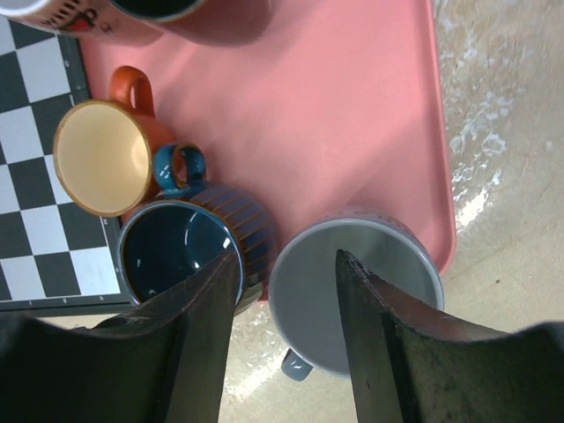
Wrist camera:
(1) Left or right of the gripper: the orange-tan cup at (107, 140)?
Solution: Left
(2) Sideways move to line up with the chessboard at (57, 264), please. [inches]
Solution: Left 6.9 inches
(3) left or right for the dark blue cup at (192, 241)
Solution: Left
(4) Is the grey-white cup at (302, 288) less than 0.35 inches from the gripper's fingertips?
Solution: No
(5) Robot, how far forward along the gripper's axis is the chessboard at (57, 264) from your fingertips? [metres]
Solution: 0.057 metres
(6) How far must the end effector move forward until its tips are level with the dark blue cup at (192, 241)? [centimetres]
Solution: 6.0 centimetres
